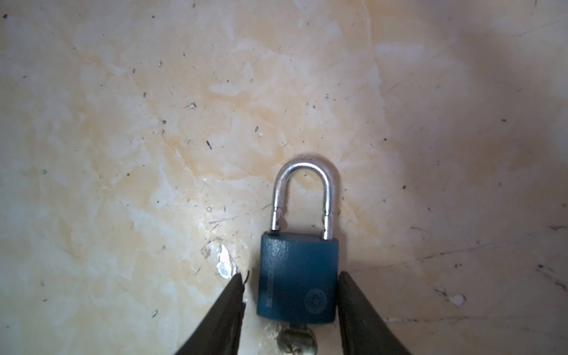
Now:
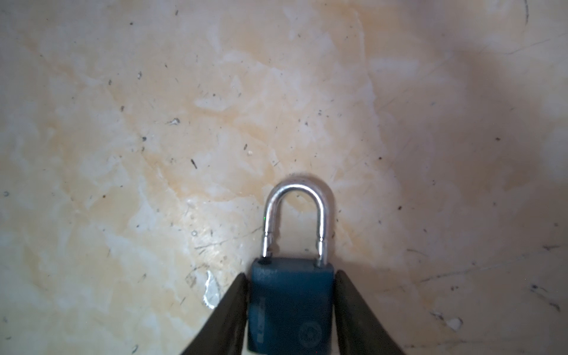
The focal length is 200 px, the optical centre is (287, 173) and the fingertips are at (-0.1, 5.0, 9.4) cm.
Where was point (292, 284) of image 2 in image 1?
[299, 254]
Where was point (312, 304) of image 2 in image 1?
[318, 273]
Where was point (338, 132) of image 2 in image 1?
[345, 114]
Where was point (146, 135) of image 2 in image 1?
[166, 118]
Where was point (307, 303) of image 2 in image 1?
[313, 272]
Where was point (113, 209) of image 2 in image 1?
[136, 186]
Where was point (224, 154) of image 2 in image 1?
[236, 135]
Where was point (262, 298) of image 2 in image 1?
[271, 266]
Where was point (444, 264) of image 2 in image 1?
[448, 242]
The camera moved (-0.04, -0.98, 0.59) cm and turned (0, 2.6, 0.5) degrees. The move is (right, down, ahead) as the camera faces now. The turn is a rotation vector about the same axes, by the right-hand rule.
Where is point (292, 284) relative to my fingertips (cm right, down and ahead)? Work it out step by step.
Match in image 1: (299, 254)
Lens distortion: small
With the camera's turn undone = (299, 254) rotated by (0, -2.6, -0.5) degrees = (291, 254)
Disparity in y = 254 - 284 = -30 px
Pixels from centre = 254 - 173 = 81 px
Depth = (focal length · move down - pixels from centre · move ahead) / disparity = (200 · (-0.98) - 81 · 0.59) / (-30) = (-196 - 47.79) / (-30) = -243.79 / (-30) = 8.1 cm
Right of the camera ≈ 0.2 cm
Down from the camera ≈ 4.2 cm
Offset = (right, down, depth) - fingertips = (0.2, 4.2, 8.1) - (-0.1, 5.0, 9.4) = (0.3, -0.8, -1.3) cm
Between the fingers? maybe
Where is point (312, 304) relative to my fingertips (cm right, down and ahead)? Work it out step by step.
Match in image 1: (318, 273)
Lens distortion: small
With the camera's turn undone = (318, 273) rotated by (0, -2.6, -0.5) degrees = (310, 272)
Disparity in y = 272 - 304 = -32 px
Pixels from centre = 272 - 173 = 99 px
Depth = (focal length · move down - pixels from centre · move ahead) / disparity = (200 · (-0.98) - 99 · 0.59) / (-32) = (-196 - 58.41) / (-32) = -254.41 / (-32) = 8.0 cm
Right of the camera ≈ 1.0 cm
Down from the camera ≈ 4.9 cm
Offset = (right, down, depth) - fingertips = (1.0, 4.9, 8.0) - (-0.1, 5.0, 9.4) = (1.1, -0.1, -1.4) cm
Between the fingers? yes
